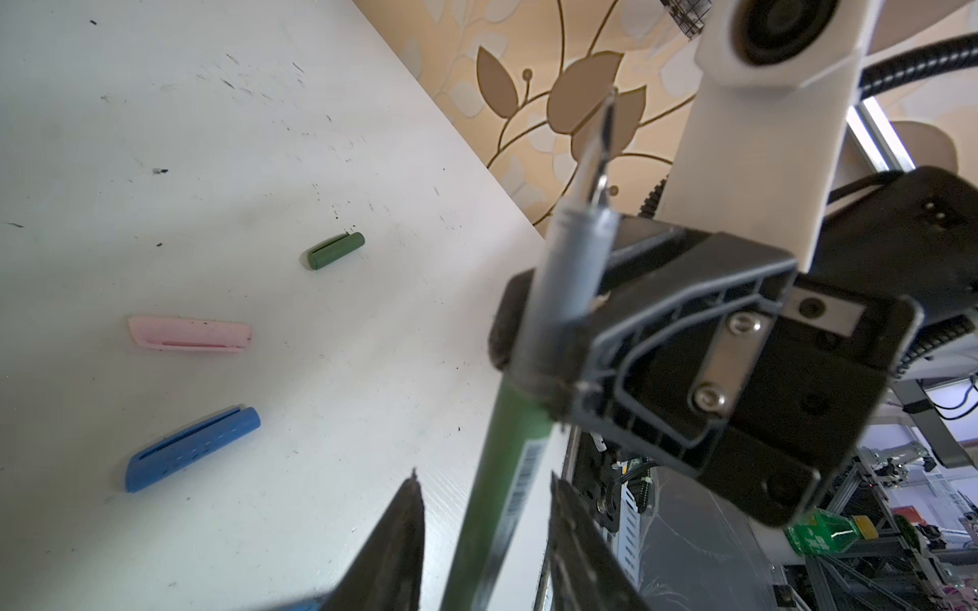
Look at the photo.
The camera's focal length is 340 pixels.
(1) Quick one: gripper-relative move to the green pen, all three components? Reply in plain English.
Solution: 4mm to the right, 34mm up and 17mm back, relative to the hand.
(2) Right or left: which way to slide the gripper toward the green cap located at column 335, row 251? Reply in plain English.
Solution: The green cap located at column 335, row 251? left.
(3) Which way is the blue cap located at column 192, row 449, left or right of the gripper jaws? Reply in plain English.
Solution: Left, that's it.
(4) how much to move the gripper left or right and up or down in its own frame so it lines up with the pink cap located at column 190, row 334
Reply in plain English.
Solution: In the gripper's frame, pointing the fingers straight at the pink cap located at column 190, row 334 calls for a shift of 180mm to the left and 20mm down.
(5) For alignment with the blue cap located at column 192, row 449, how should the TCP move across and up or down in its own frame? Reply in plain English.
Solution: The sideways and vertical offset from the gripper's axis to the blue cap located at column 192, row 449 is 155mm to the left and 57mm down.
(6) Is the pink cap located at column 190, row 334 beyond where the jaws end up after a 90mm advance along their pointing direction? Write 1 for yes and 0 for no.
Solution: 1
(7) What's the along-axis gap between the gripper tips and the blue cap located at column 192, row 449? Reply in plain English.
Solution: 69mm or so.
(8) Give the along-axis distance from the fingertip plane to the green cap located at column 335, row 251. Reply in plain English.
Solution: Estimated 224mm.
